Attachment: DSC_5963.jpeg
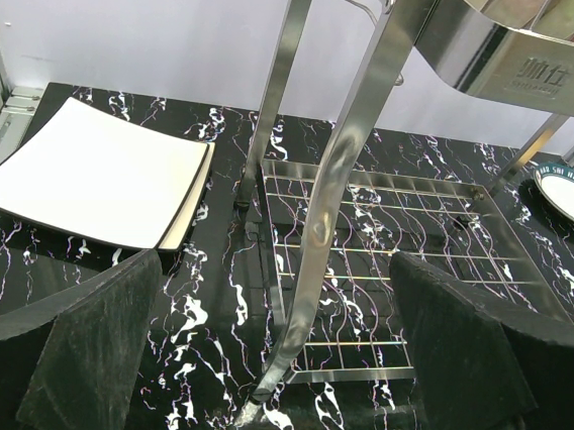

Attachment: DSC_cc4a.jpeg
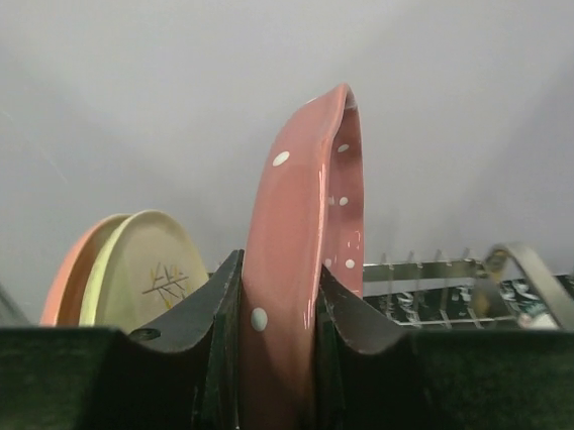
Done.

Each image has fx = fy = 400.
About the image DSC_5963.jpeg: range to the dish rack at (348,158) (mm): 246
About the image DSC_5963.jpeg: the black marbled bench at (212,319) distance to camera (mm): 437
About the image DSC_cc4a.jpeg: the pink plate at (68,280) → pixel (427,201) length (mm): 618
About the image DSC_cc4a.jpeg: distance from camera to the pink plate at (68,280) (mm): 225
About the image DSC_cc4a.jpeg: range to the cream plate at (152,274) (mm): 286
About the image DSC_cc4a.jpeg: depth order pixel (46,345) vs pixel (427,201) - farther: pixel (427,201)
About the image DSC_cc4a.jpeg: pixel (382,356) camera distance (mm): 44
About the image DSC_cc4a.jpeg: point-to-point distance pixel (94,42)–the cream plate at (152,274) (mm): 355
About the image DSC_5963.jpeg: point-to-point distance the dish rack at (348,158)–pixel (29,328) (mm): 200
